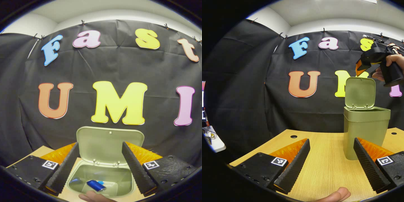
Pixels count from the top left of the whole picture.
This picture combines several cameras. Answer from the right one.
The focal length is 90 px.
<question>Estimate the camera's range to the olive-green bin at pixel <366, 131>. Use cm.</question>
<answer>24.8 cm</answer>
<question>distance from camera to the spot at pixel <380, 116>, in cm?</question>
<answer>22.5 cm</answer>
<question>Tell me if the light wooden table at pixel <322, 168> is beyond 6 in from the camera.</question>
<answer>Yes</answer>
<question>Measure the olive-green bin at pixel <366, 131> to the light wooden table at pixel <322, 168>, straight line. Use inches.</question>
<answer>10.9 in</answer>
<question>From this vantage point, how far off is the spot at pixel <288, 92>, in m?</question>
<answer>0.799 m</answer>
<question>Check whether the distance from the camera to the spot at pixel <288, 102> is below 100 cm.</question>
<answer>Yes</answer>
